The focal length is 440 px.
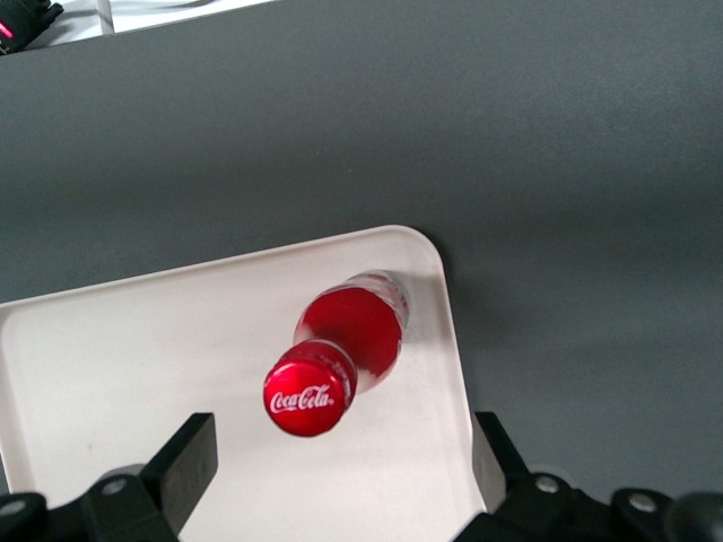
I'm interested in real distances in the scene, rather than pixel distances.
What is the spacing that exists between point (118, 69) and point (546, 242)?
337mm

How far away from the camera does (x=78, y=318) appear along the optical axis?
1.123 ft

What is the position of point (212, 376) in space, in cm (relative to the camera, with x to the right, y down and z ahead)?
(-11.8, 8.1, 33.4)

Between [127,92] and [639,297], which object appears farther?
[127,92]

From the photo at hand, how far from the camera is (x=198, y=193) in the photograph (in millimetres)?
323

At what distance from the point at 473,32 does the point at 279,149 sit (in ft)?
0.511

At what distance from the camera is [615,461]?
1.002ft

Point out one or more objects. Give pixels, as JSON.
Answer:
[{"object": "bottle", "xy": [340, 338]}]

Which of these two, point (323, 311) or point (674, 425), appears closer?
point (323, 311)

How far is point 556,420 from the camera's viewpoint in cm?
30.8

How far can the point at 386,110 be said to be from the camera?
11.93 inches

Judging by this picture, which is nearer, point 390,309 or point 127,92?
point 390,309

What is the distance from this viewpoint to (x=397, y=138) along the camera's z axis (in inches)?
11.96

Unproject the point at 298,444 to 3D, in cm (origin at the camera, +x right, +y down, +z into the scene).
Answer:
(-5.2, 13.2, 33.0)

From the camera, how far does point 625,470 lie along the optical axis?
0.305m

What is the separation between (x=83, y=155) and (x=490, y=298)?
0.324 meters

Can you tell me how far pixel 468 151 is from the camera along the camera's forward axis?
0.299 metres

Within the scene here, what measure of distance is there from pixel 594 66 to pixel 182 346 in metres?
0.355
